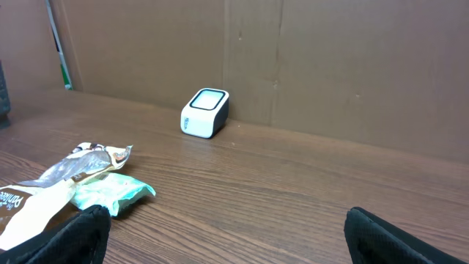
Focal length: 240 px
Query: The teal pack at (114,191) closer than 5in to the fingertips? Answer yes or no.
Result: No
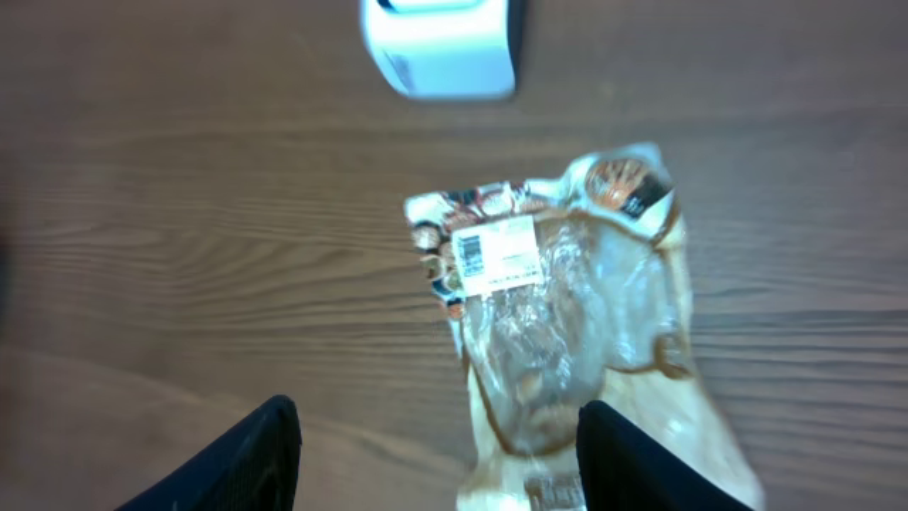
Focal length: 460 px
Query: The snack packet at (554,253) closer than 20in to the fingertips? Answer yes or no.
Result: Yes
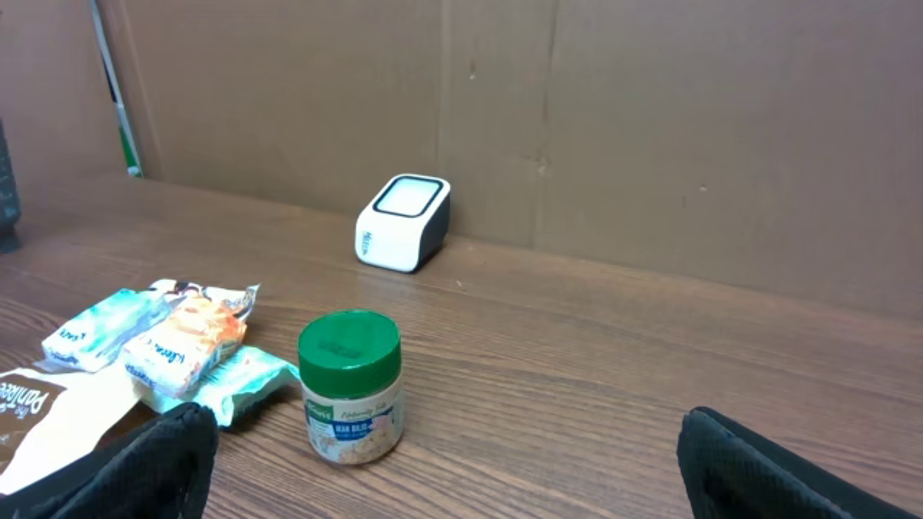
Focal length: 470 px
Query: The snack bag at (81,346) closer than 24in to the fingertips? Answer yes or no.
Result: Yes
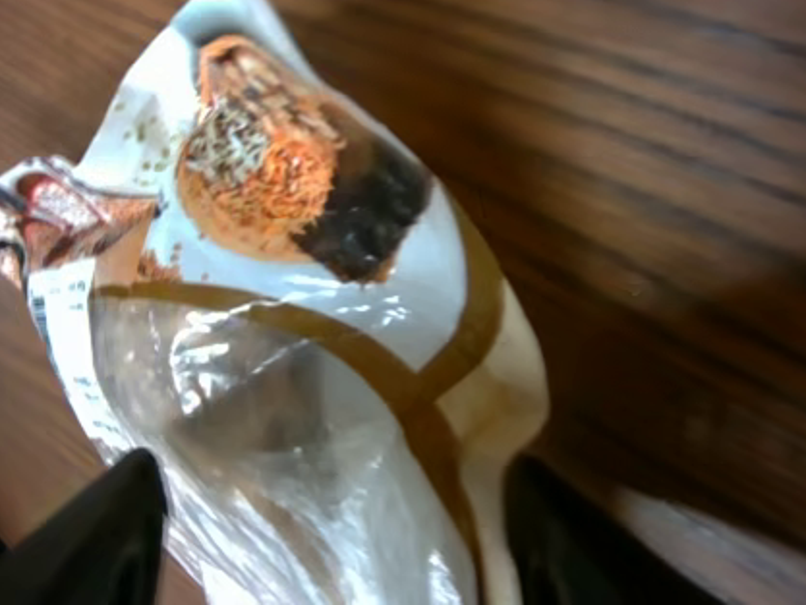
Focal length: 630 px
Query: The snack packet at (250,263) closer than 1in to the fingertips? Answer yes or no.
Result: No
